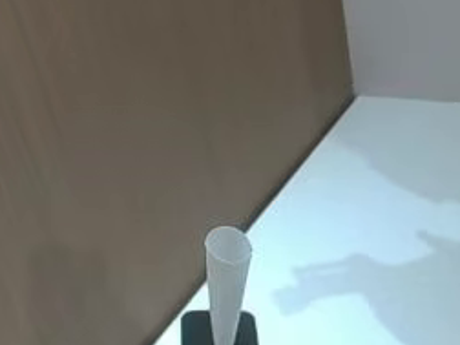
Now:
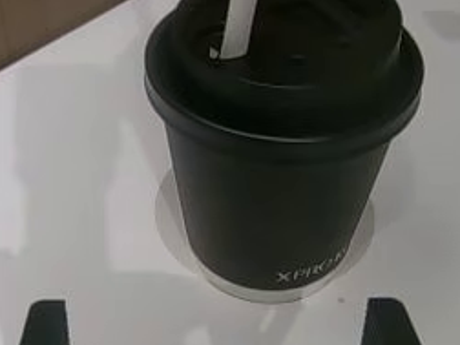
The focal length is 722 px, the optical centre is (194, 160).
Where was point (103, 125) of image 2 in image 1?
out of view
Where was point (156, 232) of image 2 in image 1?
out of view
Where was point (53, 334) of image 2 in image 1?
on the gripper
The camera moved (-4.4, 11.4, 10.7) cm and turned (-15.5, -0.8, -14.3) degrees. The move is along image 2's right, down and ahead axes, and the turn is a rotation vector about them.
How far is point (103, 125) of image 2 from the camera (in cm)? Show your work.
In image 1: out of view, so can't triangulate
Estimated depth ≈ 36.1 cm
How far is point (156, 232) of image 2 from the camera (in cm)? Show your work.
In image 1: out of view, so can't triangulate
Estimated depth ≈ 30.7 cm
